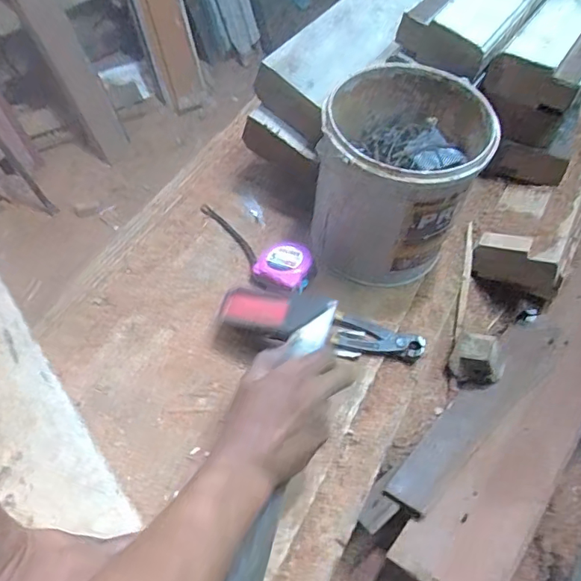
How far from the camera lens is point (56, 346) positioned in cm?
55.0

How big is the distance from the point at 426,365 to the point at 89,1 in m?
1.615

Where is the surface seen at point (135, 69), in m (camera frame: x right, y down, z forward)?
(-0.524, -0.748, 1.694)

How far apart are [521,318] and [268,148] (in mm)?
426

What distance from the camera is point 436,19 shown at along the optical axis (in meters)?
0.595

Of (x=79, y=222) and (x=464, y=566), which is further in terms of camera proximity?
(x=79, y=222)

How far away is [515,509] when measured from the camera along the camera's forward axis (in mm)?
528

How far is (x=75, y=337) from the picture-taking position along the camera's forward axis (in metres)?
0.560

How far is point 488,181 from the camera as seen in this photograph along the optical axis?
0.742 meters

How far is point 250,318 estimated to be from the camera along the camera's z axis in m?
0.529

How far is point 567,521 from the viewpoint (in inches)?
24.91

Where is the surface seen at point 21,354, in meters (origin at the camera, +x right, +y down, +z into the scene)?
(-0.264, 0.063, 0.491)

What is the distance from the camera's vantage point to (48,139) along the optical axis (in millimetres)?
1595

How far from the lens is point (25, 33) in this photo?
146.1 centimetres

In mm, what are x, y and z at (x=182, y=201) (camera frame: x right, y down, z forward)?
(-147, -122, 683)

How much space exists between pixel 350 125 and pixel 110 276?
0.343 meters

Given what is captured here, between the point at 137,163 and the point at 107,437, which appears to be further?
the point at 137,163

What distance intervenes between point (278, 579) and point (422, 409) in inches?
10.56

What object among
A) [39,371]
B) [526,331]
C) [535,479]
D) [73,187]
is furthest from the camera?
[73,187]

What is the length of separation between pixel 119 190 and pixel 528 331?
1259 mm

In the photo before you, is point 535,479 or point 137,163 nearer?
point 535,479

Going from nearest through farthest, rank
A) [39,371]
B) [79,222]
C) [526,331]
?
1. [39,371]
2. [526,331]
3. [79,222]

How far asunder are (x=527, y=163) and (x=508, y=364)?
0.938 ft
